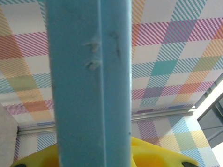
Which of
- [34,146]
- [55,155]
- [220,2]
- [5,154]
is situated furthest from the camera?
[34,146]

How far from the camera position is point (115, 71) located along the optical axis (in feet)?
0.16

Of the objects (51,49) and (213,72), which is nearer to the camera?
(51,49)

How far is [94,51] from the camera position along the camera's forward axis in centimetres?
4.6

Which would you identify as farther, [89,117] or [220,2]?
[220,2]

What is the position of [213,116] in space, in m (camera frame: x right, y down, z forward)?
(1.758, 0.561, 3.279)

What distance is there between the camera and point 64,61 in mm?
46

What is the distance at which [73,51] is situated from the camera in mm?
45

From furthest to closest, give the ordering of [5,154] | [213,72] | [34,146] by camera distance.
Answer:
[34,146]
[213,72]
[5,154]

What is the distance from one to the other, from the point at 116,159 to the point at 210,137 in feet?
11.51

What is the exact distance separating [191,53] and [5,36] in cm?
60.6

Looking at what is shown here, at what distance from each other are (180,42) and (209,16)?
111 mm

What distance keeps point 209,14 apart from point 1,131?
0.83 meters

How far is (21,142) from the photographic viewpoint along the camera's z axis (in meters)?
0.92

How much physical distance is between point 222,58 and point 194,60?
0.386 feet

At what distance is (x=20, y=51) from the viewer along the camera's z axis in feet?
1.70

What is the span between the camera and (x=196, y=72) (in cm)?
78.1

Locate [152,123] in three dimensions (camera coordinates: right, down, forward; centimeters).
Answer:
(22.0, 21.7, 101.9)

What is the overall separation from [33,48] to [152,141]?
740 millimetres

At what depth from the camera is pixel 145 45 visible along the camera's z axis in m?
0.60

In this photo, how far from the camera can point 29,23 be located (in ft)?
1.48

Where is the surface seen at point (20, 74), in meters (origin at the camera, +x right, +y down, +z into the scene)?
(-0.305, -0.030, 0.600)

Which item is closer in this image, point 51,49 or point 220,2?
point 51,49
